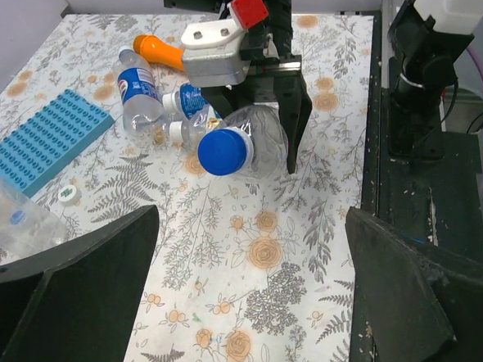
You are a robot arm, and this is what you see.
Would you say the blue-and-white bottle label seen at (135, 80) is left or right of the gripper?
Left

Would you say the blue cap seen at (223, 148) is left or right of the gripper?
Left

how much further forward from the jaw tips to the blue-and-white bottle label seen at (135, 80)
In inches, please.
Roughly 14 inches

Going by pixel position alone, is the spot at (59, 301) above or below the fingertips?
Below

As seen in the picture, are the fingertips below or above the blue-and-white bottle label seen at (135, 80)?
Below

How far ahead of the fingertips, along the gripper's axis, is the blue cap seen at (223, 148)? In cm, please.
Roughly 6 centimeters

